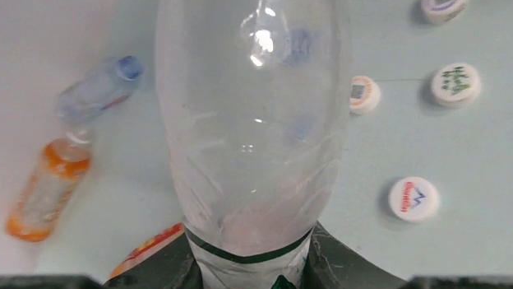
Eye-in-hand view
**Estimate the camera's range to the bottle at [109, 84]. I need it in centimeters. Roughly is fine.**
About 50 centimeters from the camera.

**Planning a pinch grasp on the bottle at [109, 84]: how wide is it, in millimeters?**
My estimate is 57 millimeters.

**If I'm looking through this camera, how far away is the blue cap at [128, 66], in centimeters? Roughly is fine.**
Around 48 centimeters.

